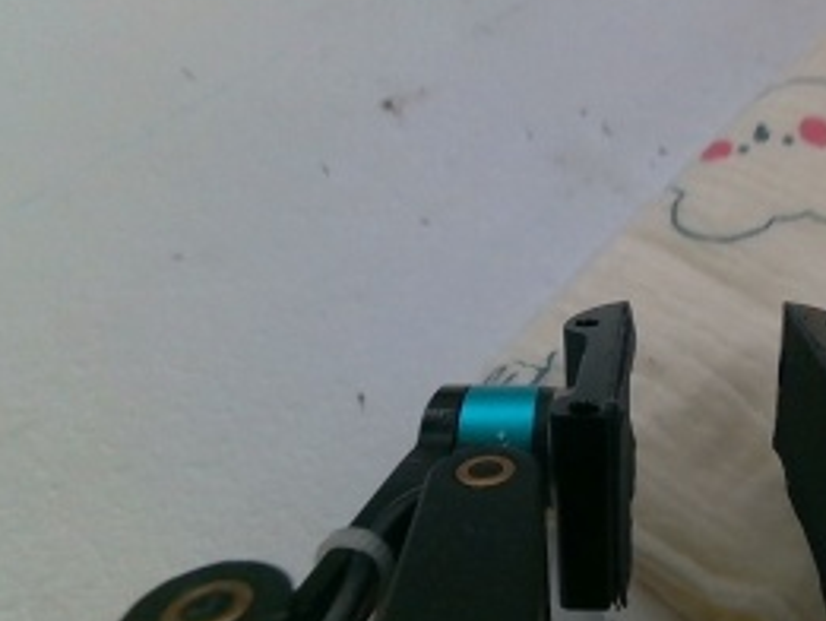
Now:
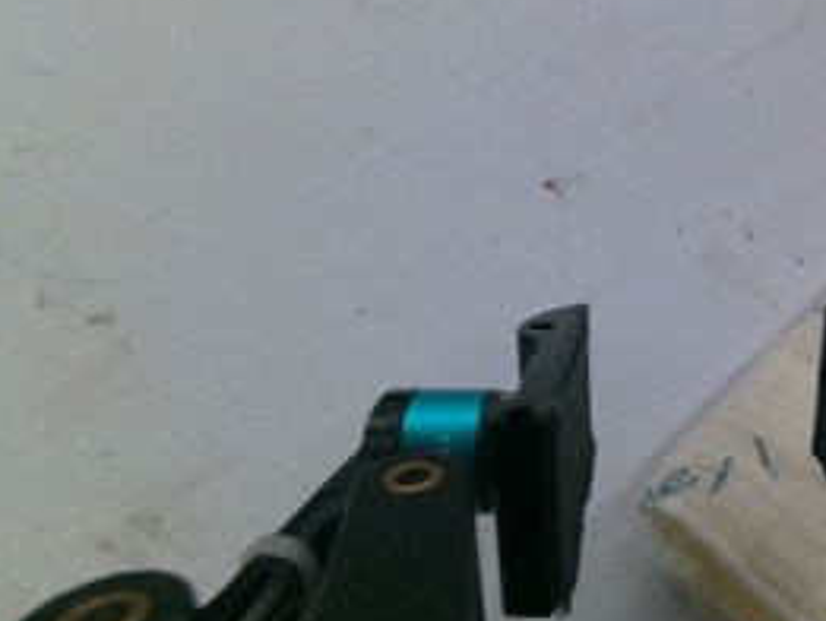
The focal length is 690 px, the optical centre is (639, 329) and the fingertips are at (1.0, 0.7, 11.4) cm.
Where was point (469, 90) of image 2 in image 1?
[301, 18]
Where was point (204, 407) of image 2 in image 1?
out of view
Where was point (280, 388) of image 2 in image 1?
[83, 345]
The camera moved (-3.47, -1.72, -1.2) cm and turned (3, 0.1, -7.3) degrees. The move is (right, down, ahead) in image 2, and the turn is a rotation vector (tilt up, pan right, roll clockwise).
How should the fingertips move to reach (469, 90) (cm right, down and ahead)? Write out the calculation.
Match in image 1: (301, 18)
Lens distortion: small
With the camera's turn undone = (301, 18) rotated by (-3, -0.1, 7.3) degrees = (346, 21)
Shift in x = 346 − 469 = -123 px
Pixels from centre = 346 − 639 = -293 px
Depth = (focal length × move right − pixels from centre × move ahead) / shift = (690 × (-3.47) − (-293) × (-1.2)) / (-123) = (-2394.3 − 351.6) / (-123) = -2745.9 / (-123) = 22.3 cm
Right of the camera = (x − centre x) × depth / focal length = (469 − 639) × 22.3 / 690 = -5.5 cm
Down from the camera = (y − centre y) × depth / focal length = (90 − 329) × 22.3 / 690 = -7.7 cm
Offset = (right, down, depth) − fingertips = (-5.5, -7.7, 22.3) − (1.0, 0.7, 11.4) = (-6.5, -8.4, 10.9) cm
Is that point where the fingertips would close? no
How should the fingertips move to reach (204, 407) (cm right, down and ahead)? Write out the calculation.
Match in image 1: out of view, so can't triangulate
Depth ≈ 14.7 cm
Right of the camera = (x − centre x) × depth / focal length = (204 − 639) × 14.7 / 690 = -9.3 cm
Down from the camera = (y − centre y) × depth / focal length = (407 − 329) × 14.7 / 690 = 1.7 cm
Offset = (right, down, depth) − fingertips = (-9.3, 1.7, 14.7) − (1.0, 0.7, 11.4) = (-10.3, 1.0, 3.3) cm
Is that point where the fingertips would close? no
